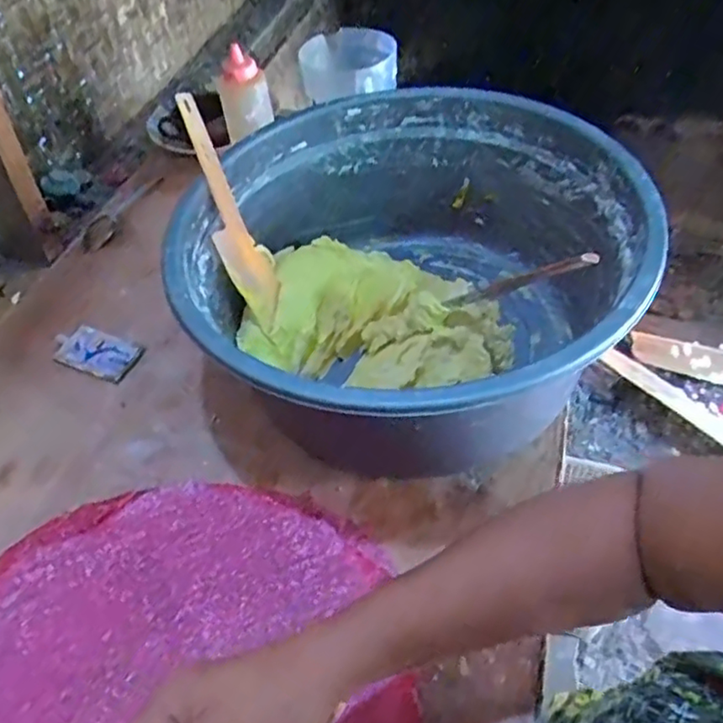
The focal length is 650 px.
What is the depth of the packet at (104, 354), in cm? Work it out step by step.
Opposite edges: (55, 338), (132, 366)
Real size ≈ 8.9 cm
Apparent size = √((132 - 55)² + (366 - 338)²) = 82 px
Depth = focal length × real size / apparent size = 650 × 8.9 / 82 = 70.5 cm
